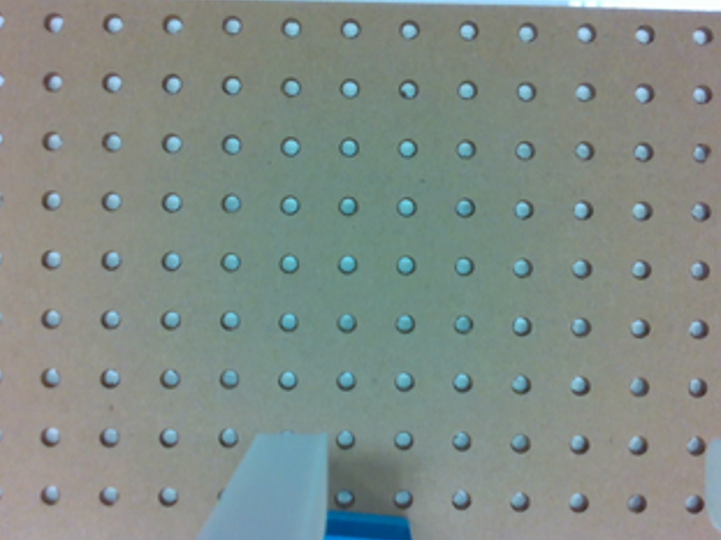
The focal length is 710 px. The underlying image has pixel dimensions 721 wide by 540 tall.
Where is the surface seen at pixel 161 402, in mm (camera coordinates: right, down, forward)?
(-135, 90, 486)

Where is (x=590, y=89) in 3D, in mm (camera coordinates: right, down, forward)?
(159, -125, 494)

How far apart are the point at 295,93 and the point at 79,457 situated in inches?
11.34

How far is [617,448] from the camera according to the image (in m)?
0.488

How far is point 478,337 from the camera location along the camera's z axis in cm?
48.7

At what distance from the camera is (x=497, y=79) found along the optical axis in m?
0.490

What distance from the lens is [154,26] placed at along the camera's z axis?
49.1cm

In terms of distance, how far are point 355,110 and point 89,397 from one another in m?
0.267

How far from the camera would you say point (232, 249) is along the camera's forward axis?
48.7 cm

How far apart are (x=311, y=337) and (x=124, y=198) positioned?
0.523 feet

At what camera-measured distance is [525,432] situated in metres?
0.487

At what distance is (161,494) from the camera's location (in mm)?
485

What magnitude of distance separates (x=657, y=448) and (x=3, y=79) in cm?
51.4

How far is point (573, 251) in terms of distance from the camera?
489 mm

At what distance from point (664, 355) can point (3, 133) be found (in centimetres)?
47.5

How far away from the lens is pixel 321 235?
48.7 centimetres

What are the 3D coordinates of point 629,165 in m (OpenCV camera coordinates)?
(0.184, -0.072, 0.490)

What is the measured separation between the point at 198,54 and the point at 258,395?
23.7cm
